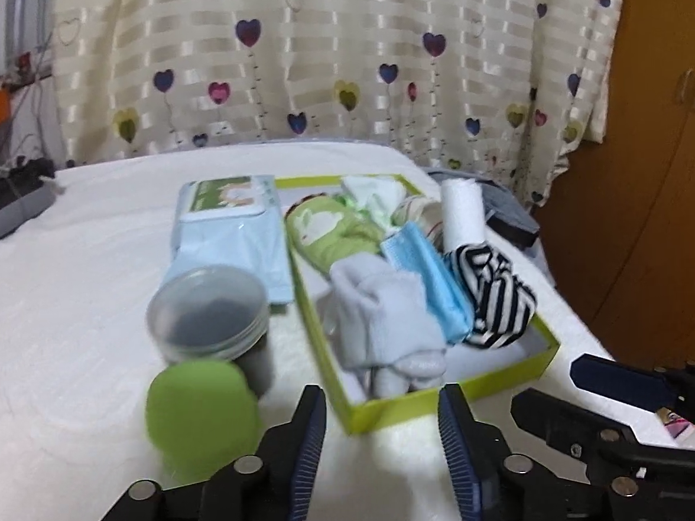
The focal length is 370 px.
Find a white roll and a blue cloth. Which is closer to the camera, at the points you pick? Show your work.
White roll: pixel (461, 211), depth ~ 25.6 cm
Blue cloth: pixel (433, 271), depth ~ 22.8 cm
Compare the depths: 22.8 < 25.6
Closer: blue cloth
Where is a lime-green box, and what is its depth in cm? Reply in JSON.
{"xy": [522, 368], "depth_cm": 22.0}
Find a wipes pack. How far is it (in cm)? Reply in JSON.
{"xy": [230, 224], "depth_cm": 22.8}
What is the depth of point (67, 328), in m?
0.213
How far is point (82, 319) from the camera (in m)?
0.222
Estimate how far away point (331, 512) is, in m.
0.161
